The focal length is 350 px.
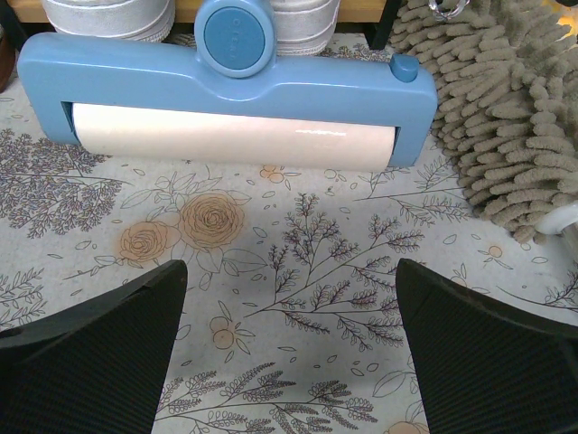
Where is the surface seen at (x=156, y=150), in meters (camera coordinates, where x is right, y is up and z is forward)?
(-0.079, 0.042, 0.207)

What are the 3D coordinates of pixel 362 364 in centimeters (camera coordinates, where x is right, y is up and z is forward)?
(3.7, -7.3, 17.9)

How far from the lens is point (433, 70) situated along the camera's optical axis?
0.812 ft

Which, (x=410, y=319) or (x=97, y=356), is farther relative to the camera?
(x=410, y=319)

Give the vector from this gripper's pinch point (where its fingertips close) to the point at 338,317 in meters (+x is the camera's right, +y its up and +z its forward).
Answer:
(0.026, -0.033, 0.040)

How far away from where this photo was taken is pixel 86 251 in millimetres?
196

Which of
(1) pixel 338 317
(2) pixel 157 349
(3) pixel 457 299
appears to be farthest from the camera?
(1) pixel 338 317

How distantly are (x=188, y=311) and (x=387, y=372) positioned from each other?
10.8 cm

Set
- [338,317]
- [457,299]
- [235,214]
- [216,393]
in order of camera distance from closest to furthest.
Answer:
[457,299] < [216,393] < [338,317] < [235,214]

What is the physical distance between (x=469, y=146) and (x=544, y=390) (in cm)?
19.6

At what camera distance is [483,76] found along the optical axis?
0.224 metres

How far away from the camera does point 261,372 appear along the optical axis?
17.3 centimetres

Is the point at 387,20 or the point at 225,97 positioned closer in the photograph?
the point at 225,97

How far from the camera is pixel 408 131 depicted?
8.06 inches

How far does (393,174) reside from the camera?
9.44 inches

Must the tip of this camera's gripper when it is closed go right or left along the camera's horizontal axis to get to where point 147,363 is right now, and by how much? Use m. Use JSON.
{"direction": "left", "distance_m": 0.044}

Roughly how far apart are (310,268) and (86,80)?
0.156 metres

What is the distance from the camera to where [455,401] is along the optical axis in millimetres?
95

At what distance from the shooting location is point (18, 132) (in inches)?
9.12

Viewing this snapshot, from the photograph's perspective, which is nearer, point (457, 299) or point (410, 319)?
point (457, 299)

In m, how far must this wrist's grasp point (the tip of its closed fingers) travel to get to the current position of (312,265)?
0.055

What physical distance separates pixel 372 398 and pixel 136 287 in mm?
128

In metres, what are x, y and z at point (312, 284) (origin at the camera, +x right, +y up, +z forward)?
(0.013, -0.035, 0.197)

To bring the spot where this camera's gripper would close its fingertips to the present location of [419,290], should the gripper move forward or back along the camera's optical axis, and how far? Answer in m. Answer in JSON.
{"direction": "back", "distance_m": 0.029}

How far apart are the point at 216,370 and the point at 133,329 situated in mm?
84

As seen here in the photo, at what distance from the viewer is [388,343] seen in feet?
0.609

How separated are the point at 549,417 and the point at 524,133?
0.600 feet
